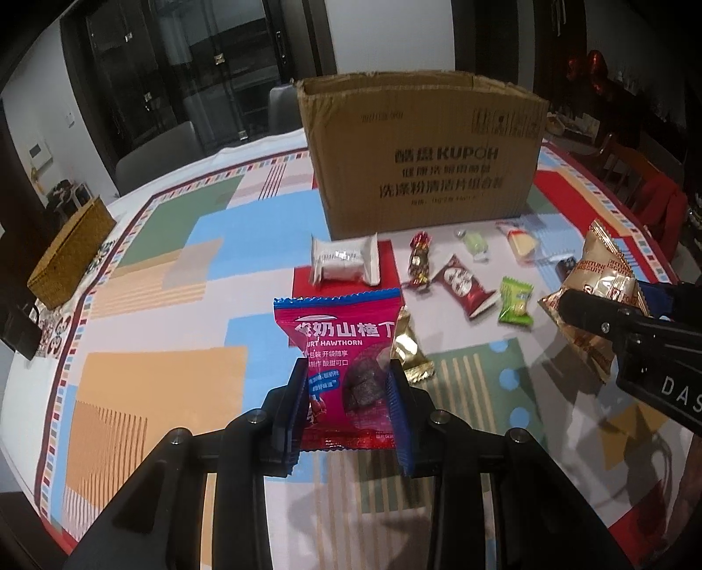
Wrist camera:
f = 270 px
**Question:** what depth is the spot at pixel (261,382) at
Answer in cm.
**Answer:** 18.9 cm

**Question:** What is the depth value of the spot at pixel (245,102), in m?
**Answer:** 2.257 m

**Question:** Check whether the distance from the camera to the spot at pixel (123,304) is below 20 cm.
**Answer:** No

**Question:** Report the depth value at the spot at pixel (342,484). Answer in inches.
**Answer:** 5.5 in

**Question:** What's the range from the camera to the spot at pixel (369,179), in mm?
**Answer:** 213 mm

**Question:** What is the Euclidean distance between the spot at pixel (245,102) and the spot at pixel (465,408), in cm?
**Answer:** 330.6 cm

